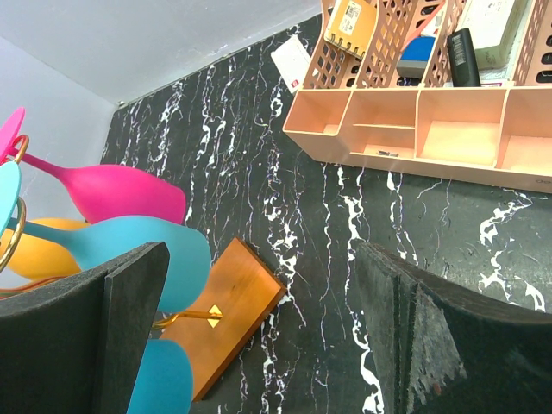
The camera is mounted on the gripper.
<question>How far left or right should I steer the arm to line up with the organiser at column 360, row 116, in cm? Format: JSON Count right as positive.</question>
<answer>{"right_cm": 11.7}</answer>
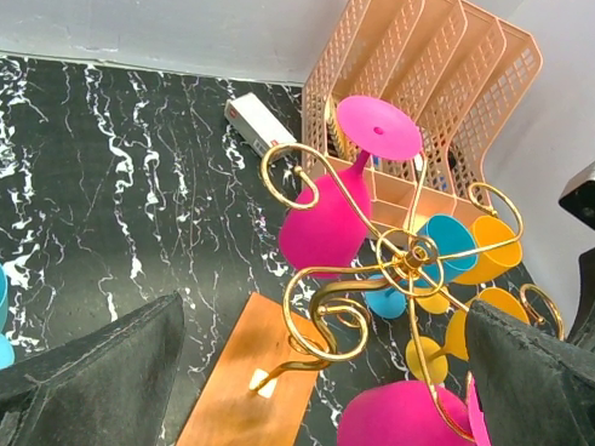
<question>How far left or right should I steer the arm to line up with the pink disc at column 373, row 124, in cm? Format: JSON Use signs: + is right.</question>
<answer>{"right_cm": 3.7}</answer>
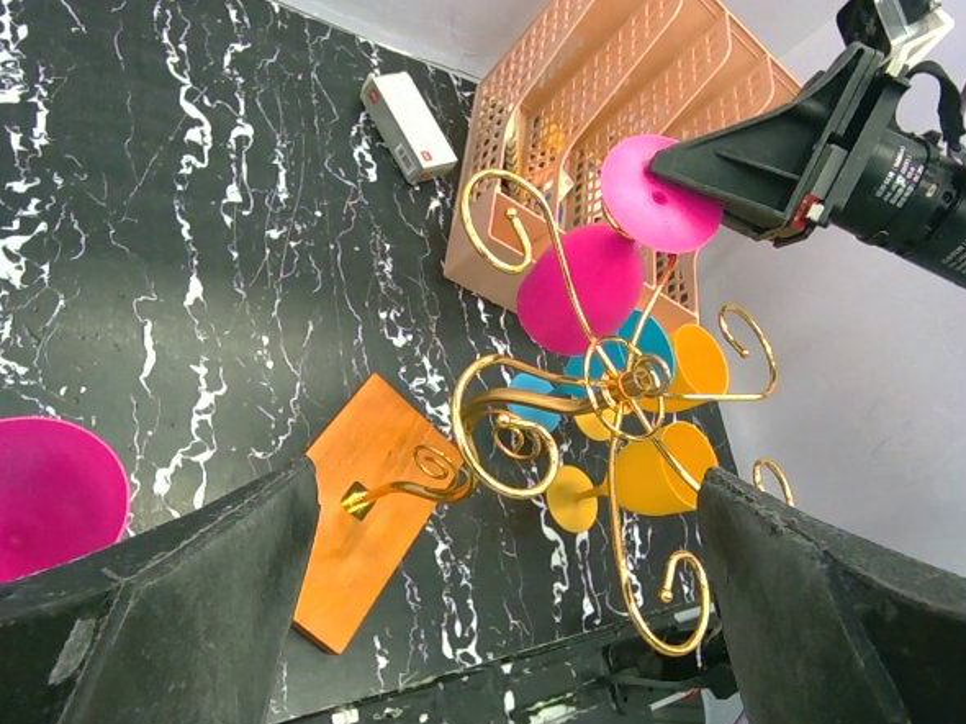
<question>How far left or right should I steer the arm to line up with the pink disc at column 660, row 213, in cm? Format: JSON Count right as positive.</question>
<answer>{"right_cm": 8.4}</answer>
